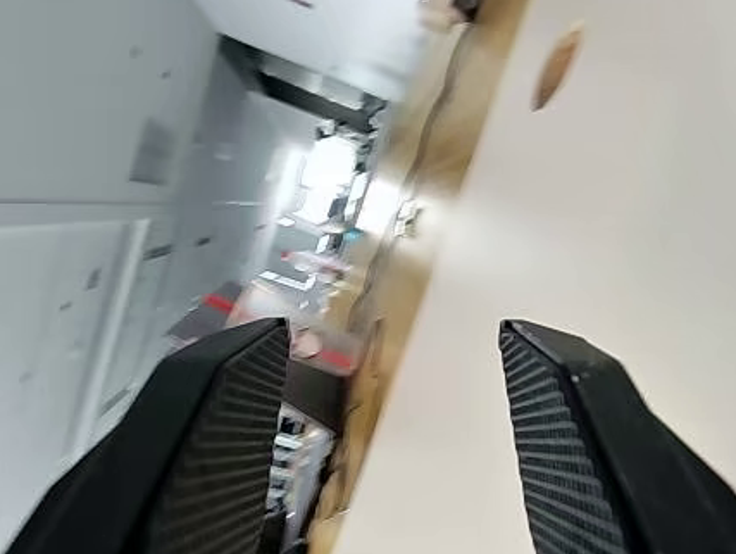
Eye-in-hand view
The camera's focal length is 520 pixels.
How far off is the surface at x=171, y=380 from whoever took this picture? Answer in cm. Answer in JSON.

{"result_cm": 7.1}

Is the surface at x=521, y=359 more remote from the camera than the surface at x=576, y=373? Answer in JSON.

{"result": true}

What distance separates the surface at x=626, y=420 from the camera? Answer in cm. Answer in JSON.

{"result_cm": 6.1}

